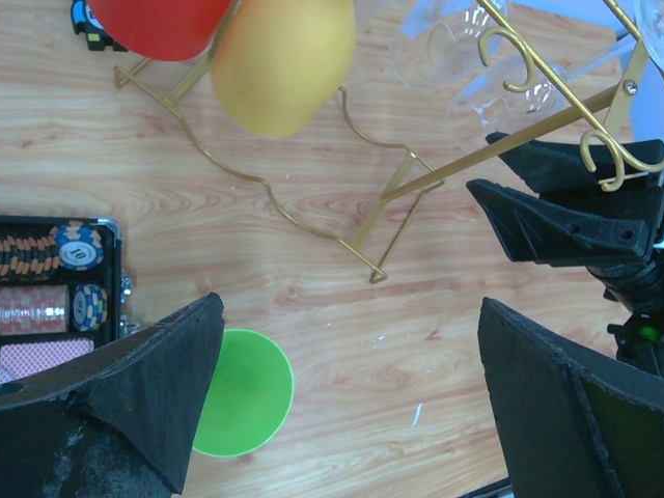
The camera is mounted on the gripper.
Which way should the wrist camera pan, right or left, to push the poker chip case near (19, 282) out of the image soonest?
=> right
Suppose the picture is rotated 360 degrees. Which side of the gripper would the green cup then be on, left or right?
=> left
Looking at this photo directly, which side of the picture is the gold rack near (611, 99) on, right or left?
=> right
